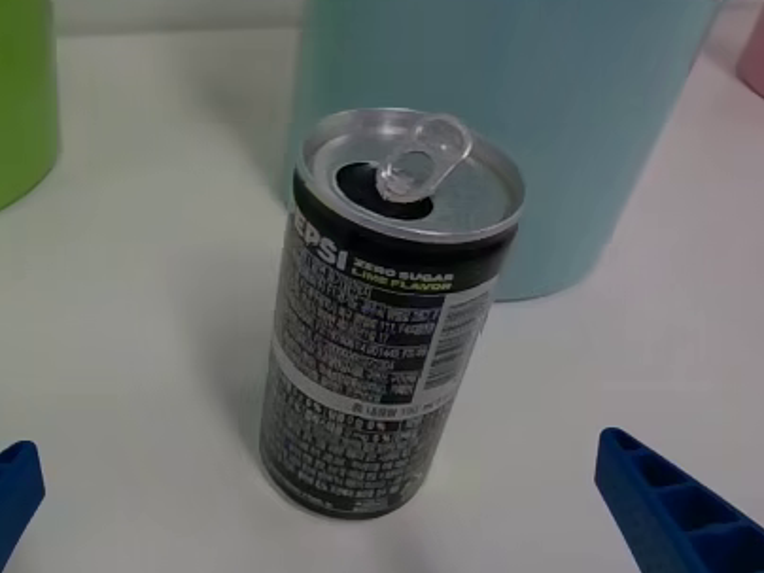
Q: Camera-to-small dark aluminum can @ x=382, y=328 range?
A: Looks like 0.161 metres.
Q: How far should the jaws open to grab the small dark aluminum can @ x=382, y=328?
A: roughly 0.050 metres
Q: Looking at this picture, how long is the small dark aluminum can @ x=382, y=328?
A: I'd say 0.111 metres.
